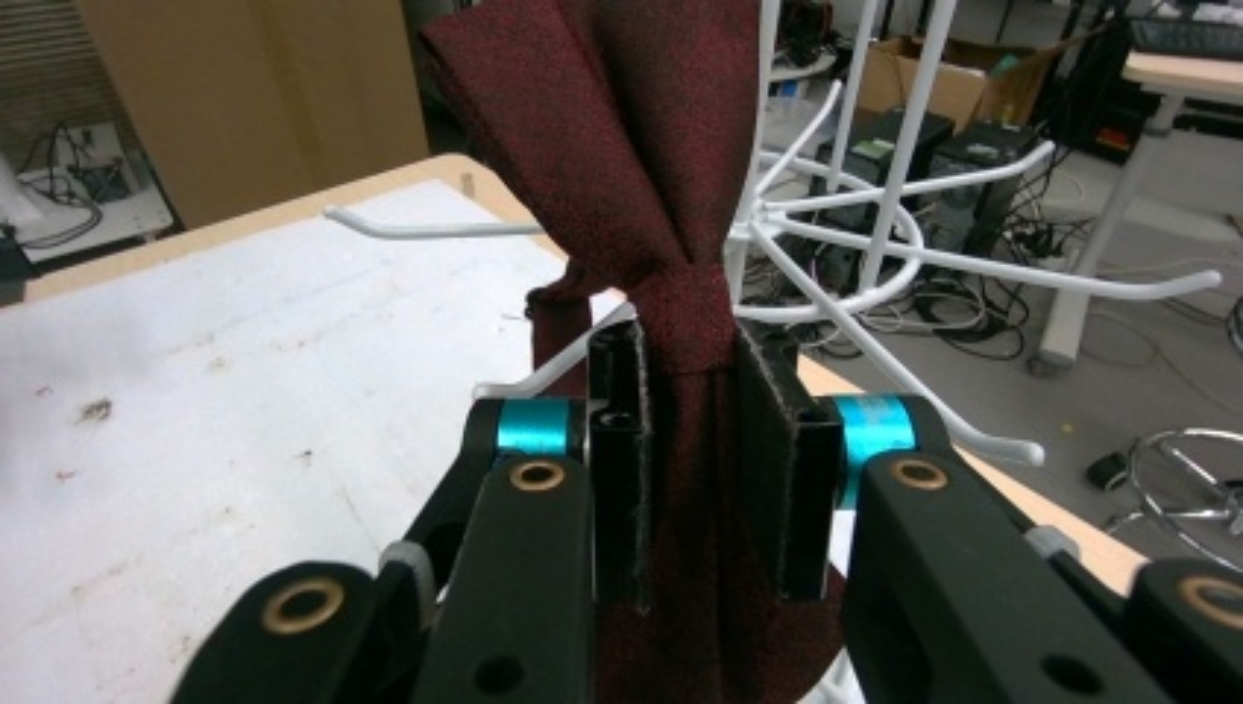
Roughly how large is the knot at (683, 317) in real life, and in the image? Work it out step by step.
Actual span ≈ 1.7 cm
Endpoints: (673, 267), (694, 374)
Span in pixels = √((694 − 673)² + (374 − 267)²) = 109 px
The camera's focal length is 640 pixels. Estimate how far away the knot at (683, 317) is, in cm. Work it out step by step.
Distance = focal length × actual span / span in pixels = 640 × 1.7 / 109 = 10.0 cm
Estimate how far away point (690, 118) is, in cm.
9.7
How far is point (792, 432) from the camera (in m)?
0.07
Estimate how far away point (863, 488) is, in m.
0.07
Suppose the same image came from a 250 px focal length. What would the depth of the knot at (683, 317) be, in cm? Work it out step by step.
Distance = focal length × actual span / span in pixels = 250 × 1.7 / 109 = 3.9 cm
